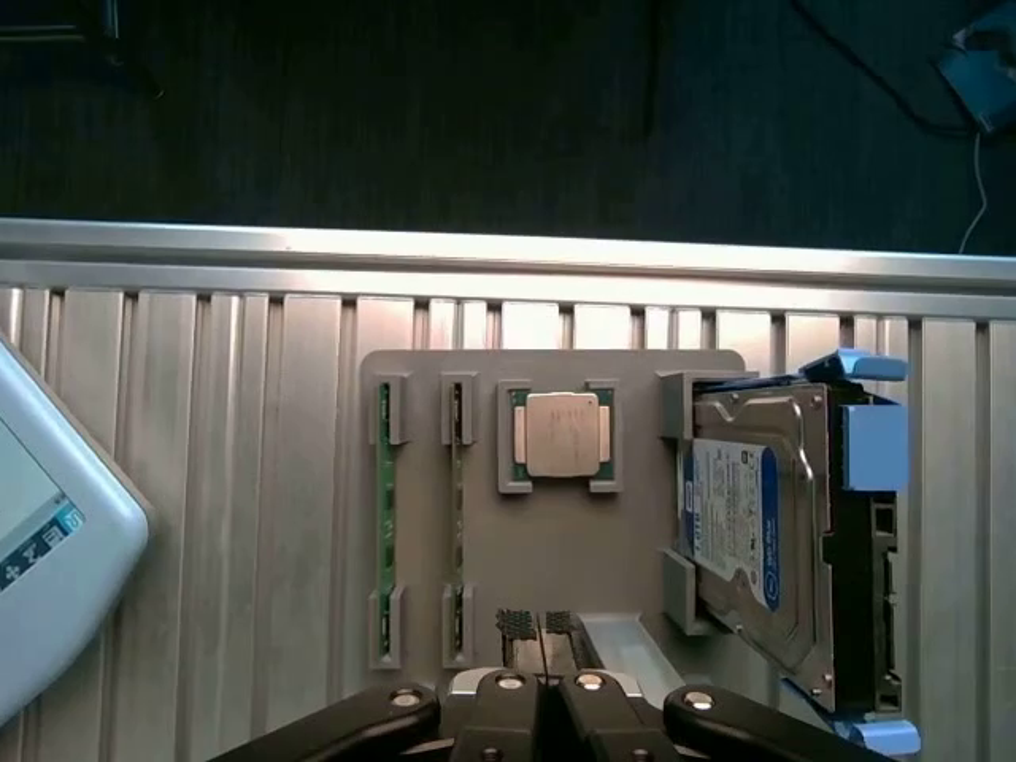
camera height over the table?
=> It's 34.4 centimetres up.
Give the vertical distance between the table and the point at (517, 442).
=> Its height is 2.1 centimetres.
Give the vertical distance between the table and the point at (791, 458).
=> Its height is 13.7 centimetres.
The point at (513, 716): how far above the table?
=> Its height is 24.7 centimetres.
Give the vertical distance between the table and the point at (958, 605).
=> It's 0.0 centimetres up.
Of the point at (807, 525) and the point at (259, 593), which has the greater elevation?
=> The point at (807, 525) is higher.
